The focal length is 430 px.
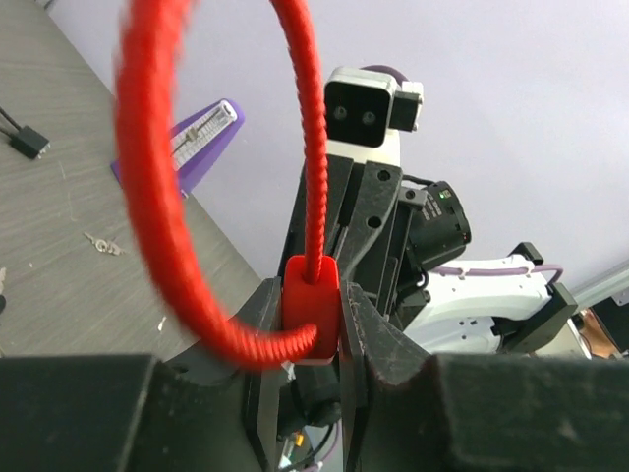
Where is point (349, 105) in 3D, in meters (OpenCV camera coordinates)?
(0.021, -0.080, 0.260)

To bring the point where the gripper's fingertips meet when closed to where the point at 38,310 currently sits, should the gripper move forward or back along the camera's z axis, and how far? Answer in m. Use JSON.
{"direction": "forward", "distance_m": 0.269}

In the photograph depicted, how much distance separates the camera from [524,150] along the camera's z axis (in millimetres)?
730

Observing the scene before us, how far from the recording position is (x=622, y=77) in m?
0.676

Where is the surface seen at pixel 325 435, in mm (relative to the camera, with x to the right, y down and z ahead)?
(19, 327, 694)

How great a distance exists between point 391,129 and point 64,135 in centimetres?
52.0

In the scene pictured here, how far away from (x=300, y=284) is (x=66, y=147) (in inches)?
23.05

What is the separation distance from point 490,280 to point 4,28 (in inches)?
29.71

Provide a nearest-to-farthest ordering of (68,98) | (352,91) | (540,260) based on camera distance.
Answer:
(352,91), (540,260), (68,98)

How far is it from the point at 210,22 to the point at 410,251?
0.616m

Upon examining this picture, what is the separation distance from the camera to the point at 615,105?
689 millimetres

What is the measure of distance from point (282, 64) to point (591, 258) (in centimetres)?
65.6

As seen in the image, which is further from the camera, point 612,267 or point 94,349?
point 612,267

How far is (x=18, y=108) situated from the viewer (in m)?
0.550

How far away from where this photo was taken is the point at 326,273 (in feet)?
0.428

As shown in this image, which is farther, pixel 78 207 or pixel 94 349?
pixel 78 207

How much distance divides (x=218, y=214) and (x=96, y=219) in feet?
0.981

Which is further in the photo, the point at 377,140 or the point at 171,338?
the point at 171,338

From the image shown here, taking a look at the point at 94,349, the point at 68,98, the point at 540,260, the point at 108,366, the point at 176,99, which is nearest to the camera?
the point at 108,366

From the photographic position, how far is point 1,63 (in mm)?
573

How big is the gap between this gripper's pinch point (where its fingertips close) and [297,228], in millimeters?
109

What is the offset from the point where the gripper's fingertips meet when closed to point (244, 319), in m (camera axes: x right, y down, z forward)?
(-0.014, 0.001, -0.047)

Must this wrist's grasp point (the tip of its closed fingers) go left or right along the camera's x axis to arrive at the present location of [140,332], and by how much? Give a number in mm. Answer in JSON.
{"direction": "left", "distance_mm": 205}

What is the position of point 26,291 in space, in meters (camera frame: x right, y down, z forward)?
(-0.287, 0.055, 0.418)

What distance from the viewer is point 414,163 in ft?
2.500

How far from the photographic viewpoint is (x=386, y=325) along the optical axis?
0.321 ft

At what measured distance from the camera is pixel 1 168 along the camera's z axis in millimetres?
476
